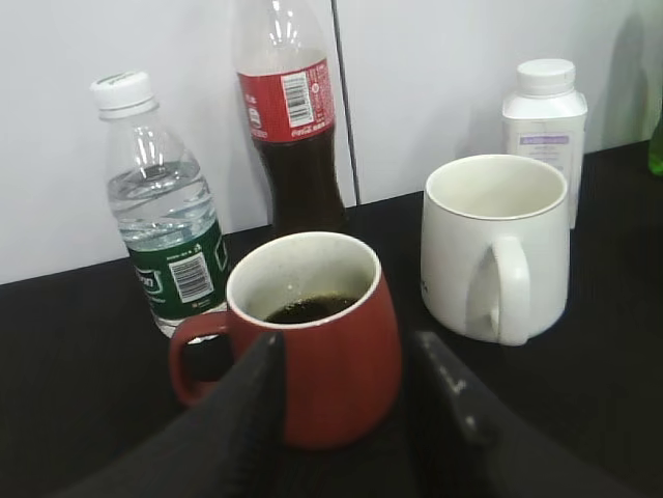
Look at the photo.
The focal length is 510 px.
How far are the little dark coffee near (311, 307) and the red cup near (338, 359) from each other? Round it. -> 7 centimeters
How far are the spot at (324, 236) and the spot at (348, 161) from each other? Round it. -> 19 centimeters
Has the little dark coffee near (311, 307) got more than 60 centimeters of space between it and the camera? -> no
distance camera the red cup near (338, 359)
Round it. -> 23 centimeters
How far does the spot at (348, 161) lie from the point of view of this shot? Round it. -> 46 centimeters
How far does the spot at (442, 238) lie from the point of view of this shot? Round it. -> 29 centimeters
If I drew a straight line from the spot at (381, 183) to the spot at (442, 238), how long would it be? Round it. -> 19 centimeters
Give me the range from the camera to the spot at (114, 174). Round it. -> 30 centimeters
